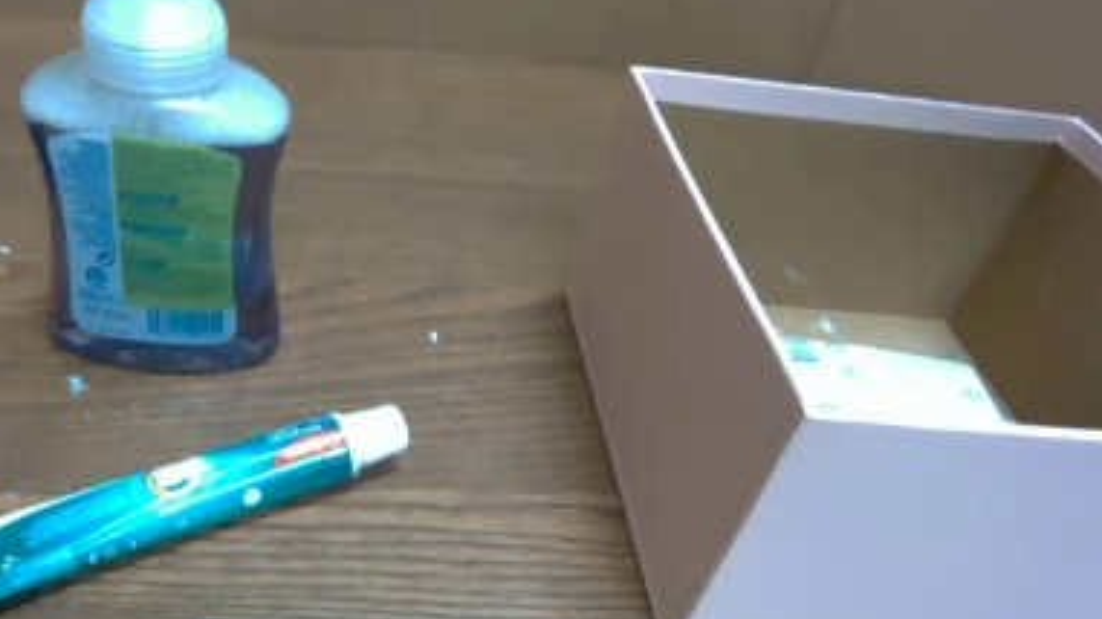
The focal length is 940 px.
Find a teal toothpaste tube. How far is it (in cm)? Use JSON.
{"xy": [70, 536], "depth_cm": 26.8}
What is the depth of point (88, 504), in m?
0.275
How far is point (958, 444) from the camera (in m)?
0.218
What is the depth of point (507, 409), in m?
0.354
